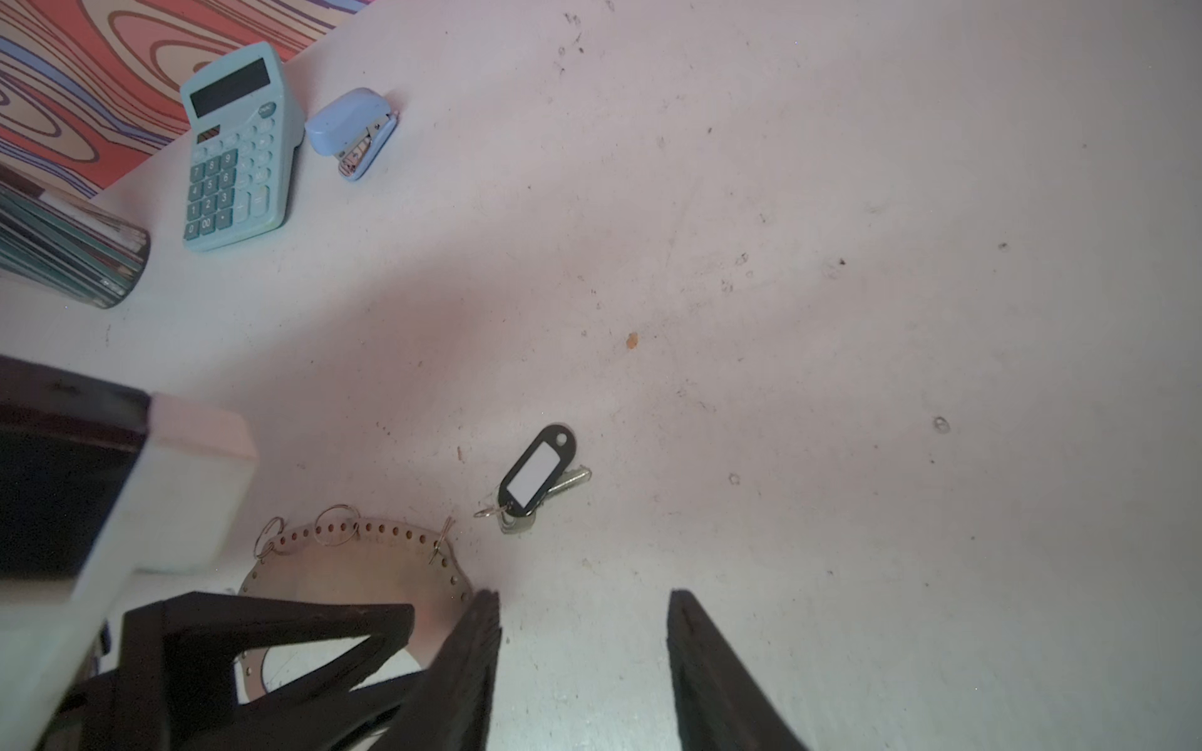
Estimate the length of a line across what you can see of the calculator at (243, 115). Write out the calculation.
Real size ~ 15.4 cm
Endpoints: (243, 47), (243, 240)
Size in pixels = 240 - 47 = 193 px
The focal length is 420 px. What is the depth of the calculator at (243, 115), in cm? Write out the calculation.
Distance from the camera = focal length * real size / size in pixels = 420 * 15.4 / 193 = 33.5 cm
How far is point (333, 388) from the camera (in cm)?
28.3
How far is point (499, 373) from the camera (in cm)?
24.0
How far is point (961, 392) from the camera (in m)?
0.163
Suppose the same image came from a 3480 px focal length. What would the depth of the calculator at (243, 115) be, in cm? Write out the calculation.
Distance from the camera = focal length * real size / size in pixels = 3480 * 15.4 / 193 = 277.7 cm
